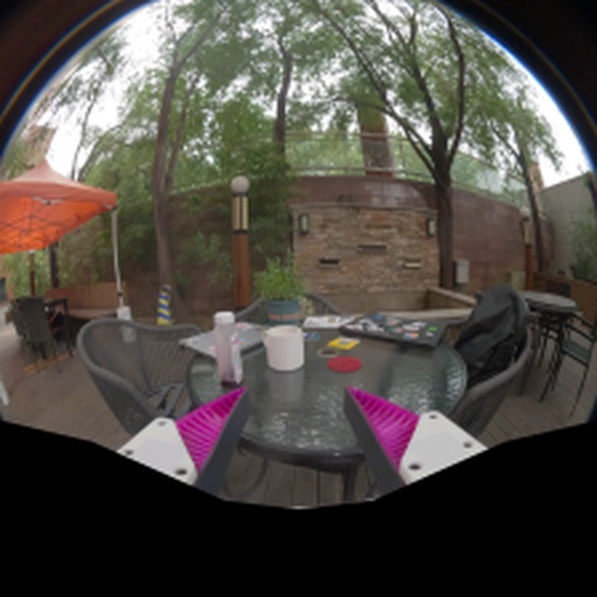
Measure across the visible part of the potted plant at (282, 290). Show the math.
Real size ~ 18.0 cm
Endpoints: (257, 290), (302, 290)
Size in the image = 302 - 257 = 45 px
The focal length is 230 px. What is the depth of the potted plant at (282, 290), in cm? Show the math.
Distance from the camera = focal length * real size / size in the image = 230 * 18.0 / 45 = 92.0 cm
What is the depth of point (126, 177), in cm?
271.5
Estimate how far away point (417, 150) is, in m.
3.052
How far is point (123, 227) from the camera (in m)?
2.950
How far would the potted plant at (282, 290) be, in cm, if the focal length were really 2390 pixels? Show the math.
Distance from the camera = focal length * real size / size in the image = 2390 * 18.0 / 45 = 956.0 cm
